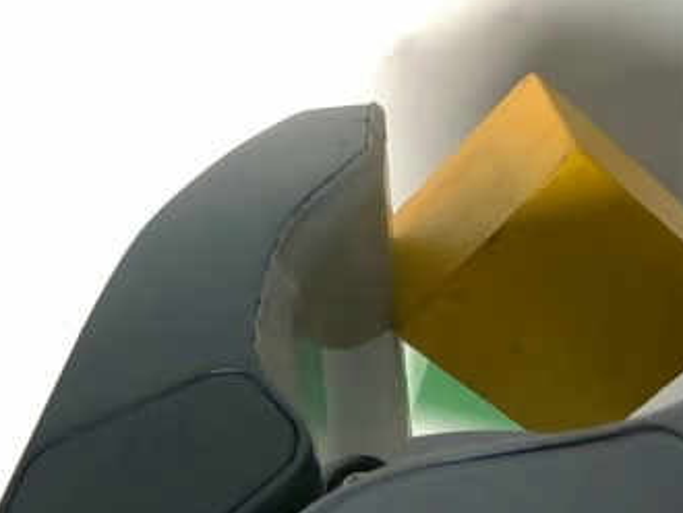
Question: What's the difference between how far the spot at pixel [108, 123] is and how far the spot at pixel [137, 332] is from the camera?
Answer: 15.8 cm

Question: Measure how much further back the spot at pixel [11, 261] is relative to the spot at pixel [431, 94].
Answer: 3.9 cm

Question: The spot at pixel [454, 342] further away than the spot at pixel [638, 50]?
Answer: no

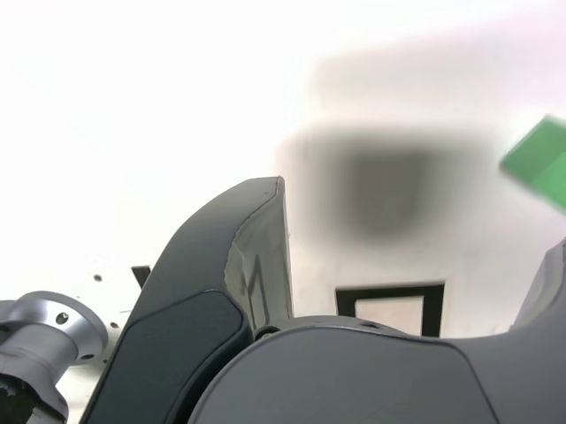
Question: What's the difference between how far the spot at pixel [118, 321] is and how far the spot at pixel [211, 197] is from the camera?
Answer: 8.8 cm

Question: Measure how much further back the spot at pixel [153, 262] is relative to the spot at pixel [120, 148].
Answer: 5.6 cm

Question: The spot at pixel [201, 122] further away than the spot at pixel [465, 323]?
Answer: no

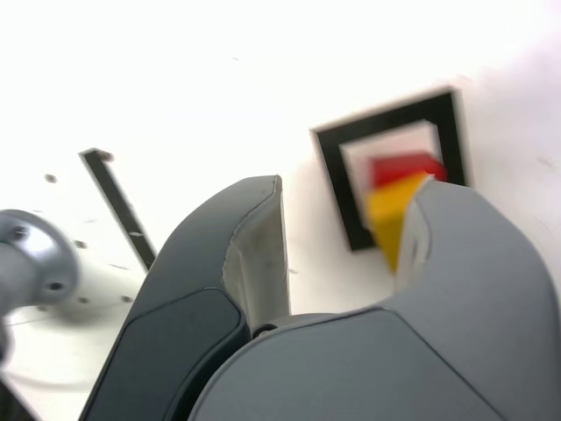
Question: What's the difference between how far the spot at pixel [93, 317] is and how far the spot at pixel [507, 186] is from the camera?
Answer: 12.2 cm

